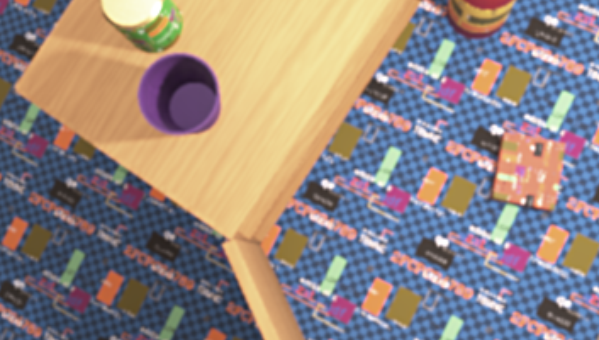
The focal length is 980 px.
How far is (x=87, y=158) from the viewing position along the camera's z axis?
4.482ft

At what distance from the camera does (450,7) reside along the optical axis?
1.288 meters

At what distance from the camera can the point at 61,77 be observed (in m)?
1.104

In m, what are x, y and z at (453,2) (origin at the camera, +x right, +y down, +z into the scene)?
(0.188, -0.207, 1.247)

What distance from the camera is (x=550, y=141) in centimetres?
129.1

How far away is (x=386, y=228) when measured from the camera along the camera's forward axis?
4.347 feet

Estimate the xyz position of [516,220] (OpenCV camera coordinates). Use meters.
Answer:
(0.270, 0.061, 1.314)

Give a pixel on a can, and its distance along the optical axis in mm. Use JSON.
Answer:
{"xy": [141, 11], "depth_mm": 978}

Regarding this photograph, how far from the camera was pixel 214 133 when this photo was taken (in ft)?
3.555

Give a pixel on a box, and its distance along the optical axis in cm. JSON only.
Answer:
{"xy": [528, 172], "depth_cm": 128.9}

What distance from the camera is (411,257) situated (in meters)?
1.319

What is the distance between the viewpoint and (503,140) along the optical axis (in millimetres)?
1296
